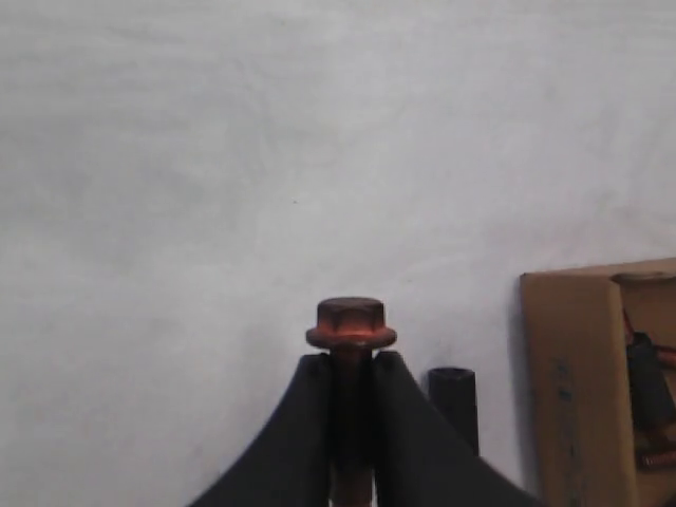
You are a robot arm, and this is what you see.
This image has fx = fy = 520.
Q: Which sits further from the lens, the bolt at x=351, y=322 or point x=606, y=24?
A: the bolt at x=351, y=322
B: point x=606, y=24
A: B
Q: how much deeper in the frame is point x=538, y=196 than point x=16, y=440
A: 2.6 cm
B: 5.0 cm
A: B
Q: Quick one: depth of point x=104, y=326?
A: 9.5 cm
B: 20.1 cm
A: B
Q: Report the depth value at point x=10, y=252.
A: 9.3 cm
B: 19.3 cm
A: B
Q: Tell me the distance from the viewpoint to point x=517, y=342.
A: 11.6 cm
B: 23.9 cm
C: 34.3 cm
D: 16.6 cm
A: B
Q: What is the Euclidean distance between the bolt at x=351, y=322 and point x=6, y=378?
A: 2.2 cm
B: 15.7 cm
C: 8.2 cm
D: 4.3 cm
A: B
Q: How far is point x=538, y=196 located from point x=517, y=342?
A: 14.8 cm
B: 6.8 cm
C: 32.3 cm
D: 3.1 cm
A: B
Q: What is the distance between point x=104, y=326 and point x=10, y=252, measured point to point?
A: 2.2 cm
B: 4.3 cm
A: B
